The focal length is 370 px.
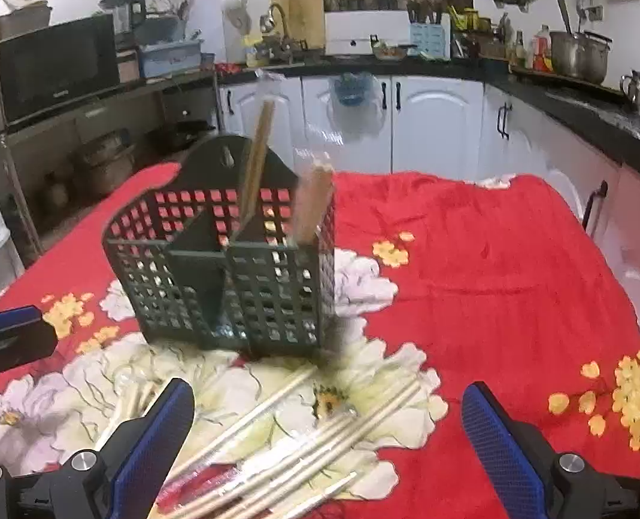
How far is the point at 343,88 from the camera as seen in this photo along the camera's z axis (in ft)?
4.830

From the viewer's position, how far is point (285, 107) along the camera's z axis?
1.639m

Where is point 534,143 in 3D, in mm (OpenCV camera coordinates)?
(519, -293, 757)

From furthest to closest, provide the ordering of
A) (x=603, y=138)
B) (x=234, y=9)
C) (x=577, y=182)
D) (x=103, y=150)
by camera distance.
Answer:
(x=234, y=9) → (x=103, y=150) → (x=577, y=182) → (x=603, y=138)

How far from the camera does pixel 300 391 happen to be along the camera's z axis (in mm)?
251

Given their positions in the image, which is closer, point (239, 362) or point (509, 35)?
point (239, 362)

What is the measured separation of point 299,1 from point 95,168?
152.8cm

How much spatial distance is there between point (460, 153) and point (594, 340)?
1459mm

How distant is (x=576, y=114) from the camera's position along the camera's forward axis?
45.3 cm

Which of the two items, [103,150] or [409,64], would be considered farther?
[409,64]

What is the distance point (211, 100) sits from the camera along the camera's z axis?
5.477 ft

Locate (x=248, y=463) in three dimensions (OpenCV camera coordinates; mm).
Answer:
(-46, 128, 204)

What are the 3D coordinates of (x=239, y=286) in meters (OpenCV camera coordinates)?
(-0.056, 0.019, 0.252)

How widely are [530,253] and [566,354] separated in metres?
0.155

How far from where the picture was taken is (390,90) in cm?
147.4

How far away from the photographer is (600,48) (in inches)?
30.76

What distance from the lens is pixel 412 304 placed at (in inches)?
12.49

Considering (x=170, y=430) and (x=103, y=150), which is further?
(x=103, y=150)

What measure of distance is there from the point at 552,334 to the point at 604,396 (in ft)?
0.248

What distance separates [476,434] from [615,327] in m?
0.277

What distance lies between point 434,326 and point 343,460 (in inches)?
5.44

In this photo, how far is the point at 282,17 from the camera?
5.673ft

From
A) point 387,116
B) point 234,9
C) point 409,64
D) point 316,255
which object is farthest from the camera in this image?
point 234,9
